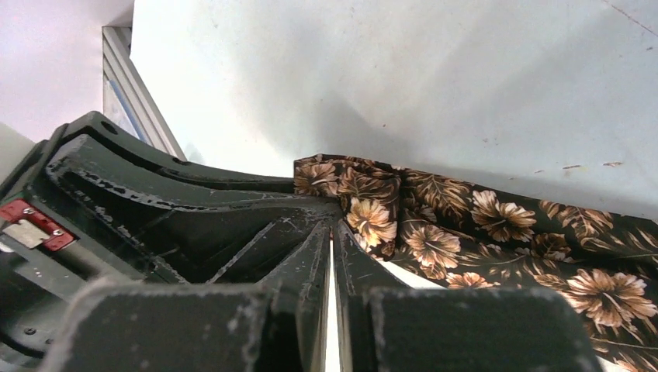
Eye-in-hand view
Going by depth from the camera, is the spot at pixel (238, 128) the nearer one relative to the spot at pixel (161, 204)? -> No.
The spot at pixel (192, 230) is how far from the camera? -> About 144 millimeters.
Which is nearer to us in this shot, the spot at pixel (486, 212) or the spot at pixel (40, 123)? -> The spot at pixel (486, 212).
I want to know how far the spot at pixel (105, 125) is from the camera. -> About 144 millimeters.
I need the actual distance from the spot at pixel (486, 212) to the spot at pixel (238, 128), not the on-screen one. -> About 194 millimeters.
Measure how far the spot at pixel (192, 230) and the spot at pixel (40, 123) are from each other. -> About 501 millimeters.
